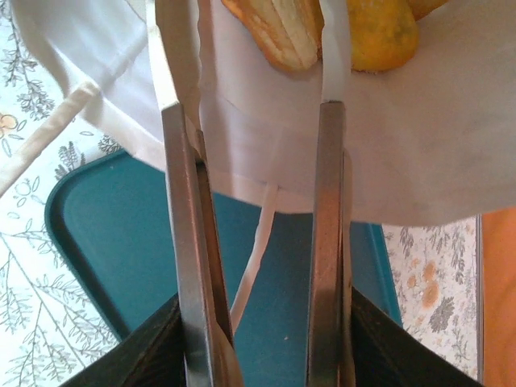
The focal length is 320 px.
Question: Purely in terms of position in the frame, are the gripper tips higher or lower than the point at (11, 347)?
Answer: Higher.

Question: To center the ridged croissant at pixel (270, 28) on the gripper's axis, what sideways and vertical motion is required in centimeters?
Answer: Right: 0.4 centimeters, up: 7.7 centimeters.

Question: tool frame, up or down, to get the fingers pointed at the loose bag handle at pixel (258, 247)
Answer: Down.

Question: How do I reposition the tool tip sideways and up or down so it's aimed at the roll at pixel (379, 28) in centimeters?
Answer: Right: 7.1 centimeters, up: 7.8 centimeters.

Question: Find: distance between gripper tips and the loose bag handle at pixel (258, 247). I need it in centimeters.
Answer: 18.6 centimeters.

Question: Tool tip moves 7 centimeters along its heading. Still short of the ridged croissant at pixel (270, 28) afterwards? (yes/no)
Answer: Yes.

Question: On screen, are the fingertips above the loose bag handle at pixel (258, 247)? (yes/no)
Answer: No.

